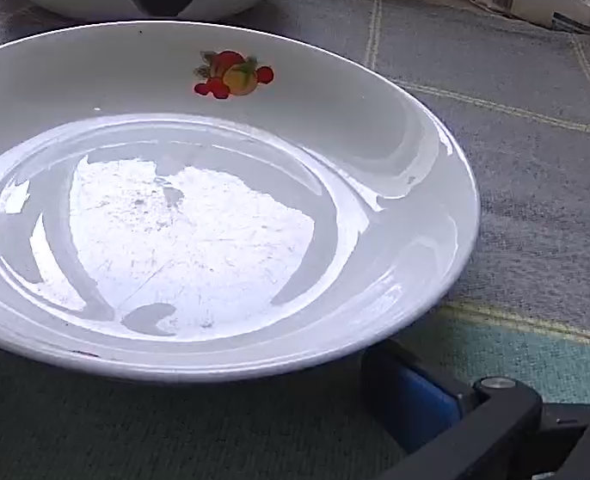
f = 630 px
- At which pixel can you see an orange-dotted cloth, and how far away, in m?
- This image doesn't seem to have an orange-dotted cloth in it.
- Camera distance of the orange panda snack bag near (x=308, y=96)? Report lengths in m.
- No orange panda snack bag in view, so I can't say.
